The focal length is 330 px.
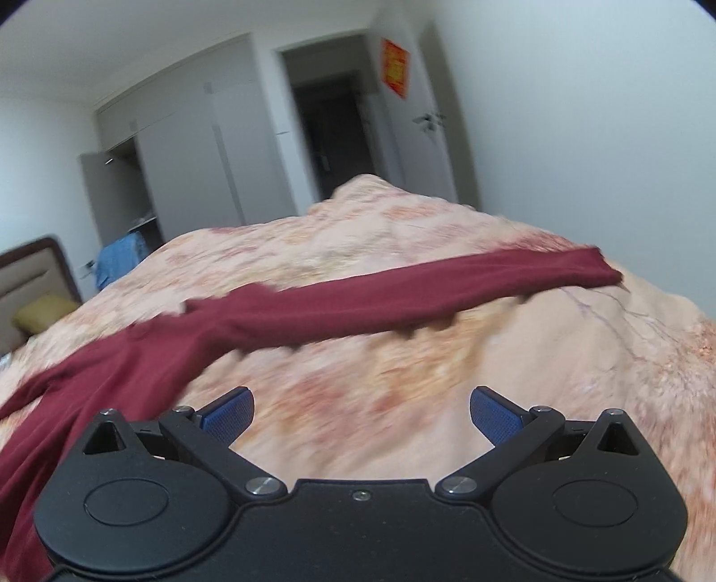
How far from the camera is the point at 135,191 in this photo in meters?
2.89

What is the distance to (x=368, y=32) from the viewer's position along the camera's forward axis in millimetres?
2209

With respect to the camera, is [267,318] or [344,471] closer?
[344,471]

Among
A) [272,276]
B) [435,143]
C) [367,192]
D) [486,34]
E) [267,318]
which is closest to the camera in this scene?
[267,318]

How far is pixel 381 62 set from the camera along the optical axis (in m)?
2.26

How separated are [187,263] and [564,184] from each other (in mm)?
1835

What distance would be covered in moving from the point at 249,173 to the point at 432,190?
5.218ft

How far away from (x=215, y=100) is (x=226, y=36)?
27.08 inches

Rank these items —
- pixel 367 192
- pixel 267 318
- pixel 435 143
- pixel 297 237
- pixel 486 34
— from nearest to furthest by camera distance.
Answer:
pixel 267 318 < pixel 297 237 < pixel 367 192 < pixel 486 34 < pixel 435 143

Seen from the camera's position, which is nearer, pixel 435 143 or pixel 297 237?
pixel 297 237

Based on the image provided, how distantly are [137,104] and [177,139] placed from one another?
2.273ft

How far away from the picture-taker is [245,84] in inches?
93.25

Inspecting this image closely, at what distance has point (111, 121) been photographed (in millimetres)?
2257

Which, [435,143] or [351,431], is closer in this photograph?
[351,431]

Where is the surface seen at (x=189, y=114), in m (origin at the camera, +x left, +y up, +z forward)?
(1.604, 1.781, 2.385)

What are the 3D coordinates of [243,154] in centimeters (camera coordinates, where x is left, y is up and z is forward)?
(107.8, 136.8, 260.7)

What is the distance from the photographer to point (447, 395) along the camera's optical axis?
0.23m

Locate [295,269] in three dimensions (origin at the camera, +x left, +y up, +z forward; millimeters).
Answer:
(136, 76, 641)

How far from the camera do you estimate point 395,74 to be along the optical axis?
2.14m

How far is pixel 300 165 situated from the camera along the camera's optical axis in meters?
2.74

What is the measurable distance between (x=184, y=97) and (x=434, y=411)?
3384 millimetres

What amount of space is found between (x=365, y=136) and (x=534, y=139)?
10.288ft

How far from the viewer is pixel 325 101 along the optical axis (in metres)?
3.85
